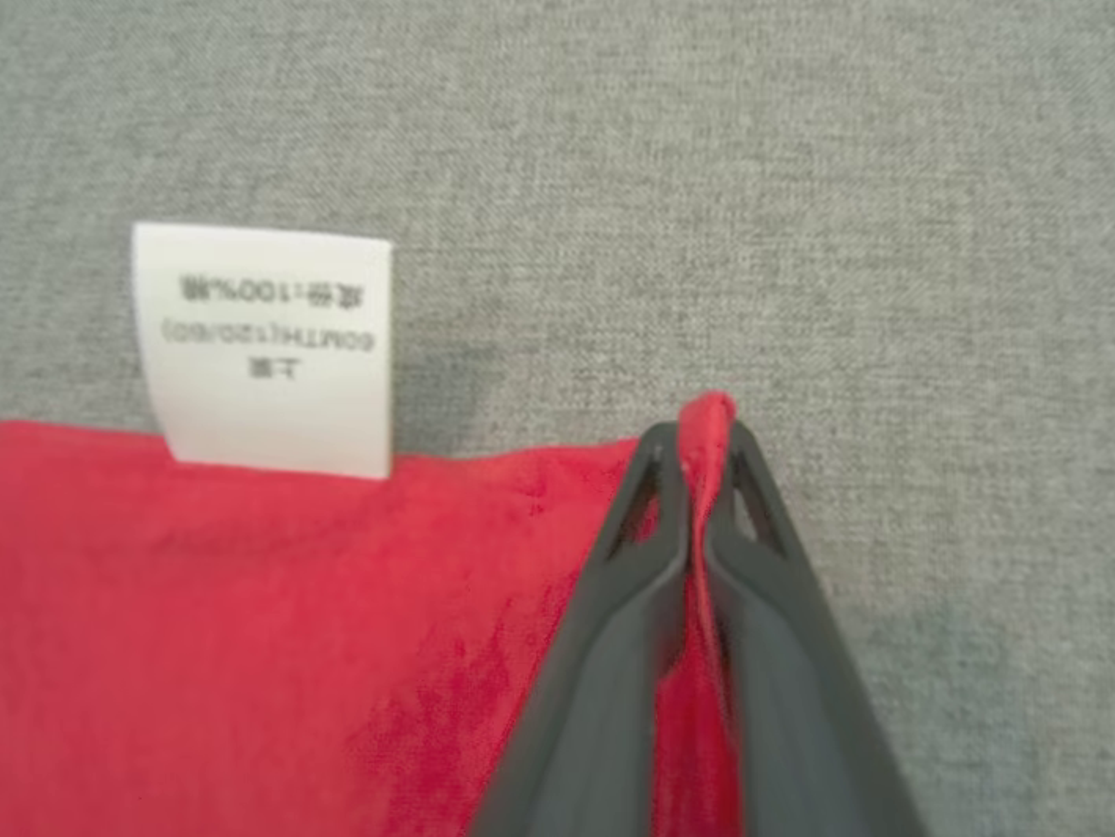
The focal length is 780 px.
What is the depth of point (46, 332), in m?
0.12
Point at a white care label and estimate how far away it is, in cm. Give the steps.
Location: (261, 346)
Endpoints: (137, 341), (391, 359)
Apparent span = √((391 - 137)² + (359 - 341)²) = 255 px
Real span ≈ 2.8 cm
Depth = focal length × real span / apparent span = 780 × 2.8 / 255 = 8.6 cm
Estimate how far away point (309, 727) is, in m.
0.10
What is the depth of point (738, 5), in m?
0.14
